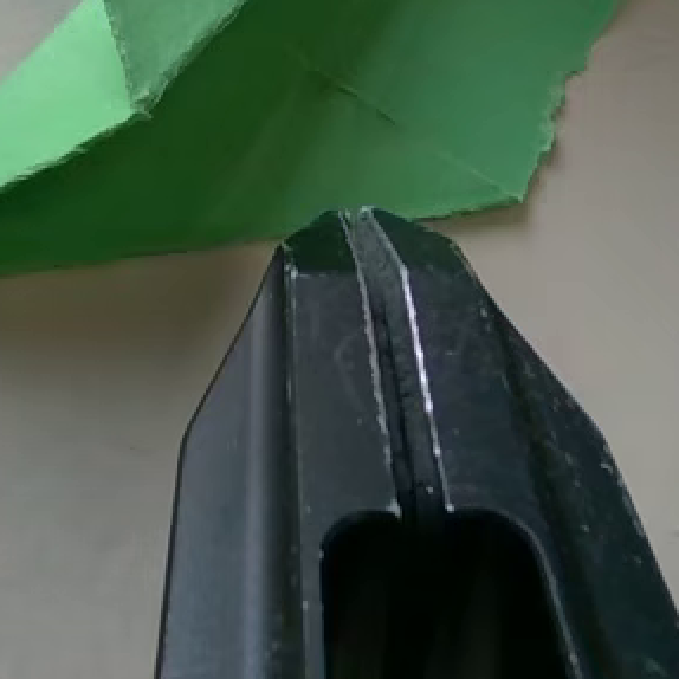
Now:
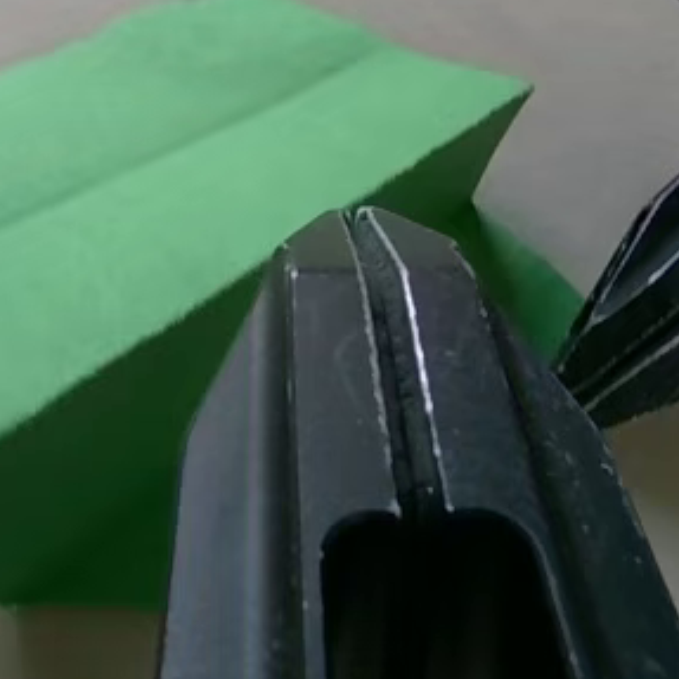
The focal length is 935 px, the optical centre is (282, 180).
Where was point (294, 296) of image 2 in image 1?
on the gripper
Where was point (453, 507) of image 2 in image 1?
on the gripper
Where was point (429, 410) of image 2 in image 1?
on the gripper
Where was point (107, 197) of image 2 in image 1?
moved
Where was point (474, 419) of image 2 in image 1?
on the gripper
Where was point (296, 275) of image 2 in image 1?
on the gripper
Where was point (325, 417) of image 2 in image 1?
on the gripper
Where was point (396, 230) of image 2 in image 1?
on the gripper
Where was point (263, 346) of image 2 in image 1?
on the gripper
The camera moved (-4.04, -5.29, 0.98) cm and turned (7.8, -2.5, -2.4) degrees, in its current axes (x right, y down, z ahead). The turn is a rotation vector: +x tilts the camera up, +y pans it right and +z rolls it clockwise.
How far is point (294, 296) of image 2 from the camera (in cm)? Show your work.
Same point in image 1: it moves with the camera, so can't triangulate
Estimated depth ≈ 7.2 cm
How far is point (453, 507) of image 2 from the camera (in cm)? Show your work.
Same point in image 1: it moves with the camera, so can't triangulate
Estimated depth ≈ 5.8 cm
